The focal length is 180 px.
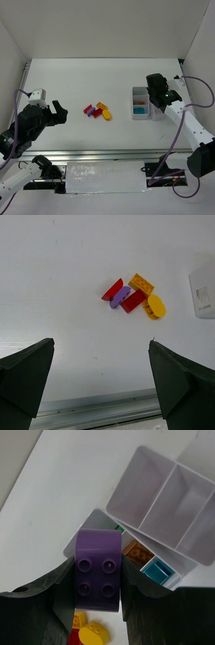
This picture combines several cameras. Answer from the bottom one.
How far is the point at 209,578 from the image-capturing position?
11.36 inches

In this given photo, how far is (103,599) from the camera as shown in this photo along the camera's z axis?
12.2cm

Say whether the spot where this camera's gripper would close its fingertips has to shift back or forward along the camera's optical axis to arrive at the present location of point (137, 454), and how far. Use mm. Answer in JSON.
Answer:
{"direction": "forward", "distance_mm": 67}

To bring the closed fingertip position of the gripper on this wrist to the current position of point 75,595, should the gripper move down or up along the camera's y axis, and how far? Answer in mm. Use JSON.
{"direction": "down", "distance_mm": 23}

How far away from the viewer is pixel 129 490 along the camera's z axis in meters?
0.25

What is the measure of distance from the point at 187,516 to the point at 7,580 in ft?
1.84

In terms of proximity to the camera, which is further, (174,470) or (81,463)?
(81,463)

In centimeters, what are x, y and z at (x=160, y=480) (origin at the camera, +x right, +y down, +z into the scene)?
(9.0, -9.8, 29.9)

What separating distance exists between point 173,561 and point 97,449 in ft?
0.99

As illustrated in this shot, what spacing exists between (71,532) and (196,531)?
0.28 m

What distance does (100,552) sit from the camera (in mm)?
122

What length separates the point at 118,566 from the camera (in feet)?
0.40

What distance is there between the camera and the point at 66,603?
99mm

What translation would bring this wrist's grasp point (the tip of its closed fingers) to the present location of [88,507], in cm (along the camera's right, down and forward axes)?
(-3.7, -8.8, 26.1)

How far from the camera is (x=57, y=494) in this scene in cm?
45.9

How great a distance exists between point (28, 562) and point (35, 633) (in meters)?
0.50

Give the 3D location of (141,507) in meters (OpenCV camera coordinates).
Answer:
(0.058, -0.051, 0.301)

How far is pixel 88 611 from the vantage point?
405 millimetres

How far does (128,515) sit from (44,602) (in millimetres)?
216

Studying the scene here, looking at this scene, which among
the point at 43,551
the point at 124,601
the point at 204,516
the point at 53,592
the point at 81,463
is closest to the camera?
the point at 53,592

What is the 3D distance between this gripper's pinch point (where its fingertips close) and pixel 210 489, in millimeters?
189

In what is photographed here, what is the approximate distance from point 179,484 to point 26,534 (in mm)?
442

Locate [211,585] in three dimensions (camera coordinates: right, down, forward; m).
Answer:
(0.170, 0.079, 0.288)

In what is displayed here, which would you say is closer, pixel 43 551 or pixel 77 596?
pixel 77 596

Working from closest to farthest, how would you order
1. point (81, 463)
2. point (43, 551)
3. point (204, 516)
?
point (204, 516), point (81, 463), point (43, 551)

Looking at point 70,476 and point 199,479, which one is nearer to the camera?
point 199,479

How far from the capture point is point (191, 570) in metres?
0.30
